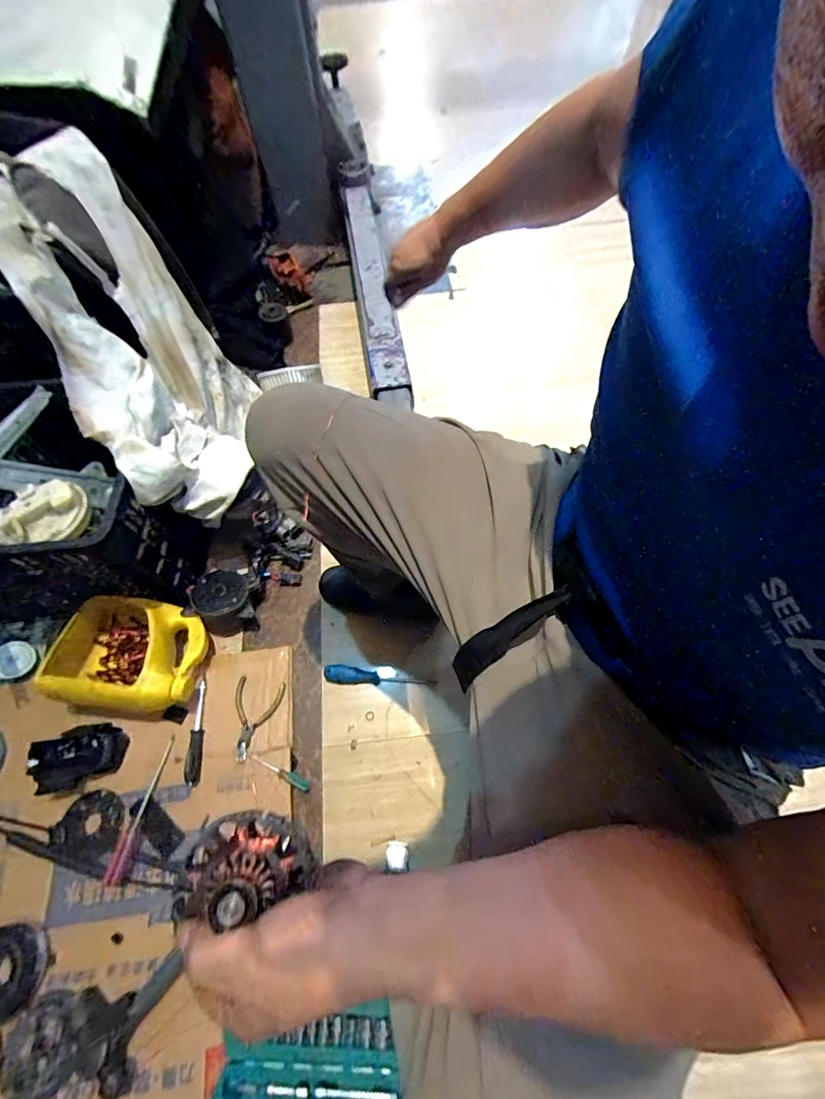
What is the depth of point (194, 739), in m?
0.695
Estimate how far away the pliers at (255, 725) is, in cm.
72.6
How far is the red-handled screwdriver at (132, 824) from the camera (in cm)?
65.8
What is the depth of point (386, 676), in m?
0.743
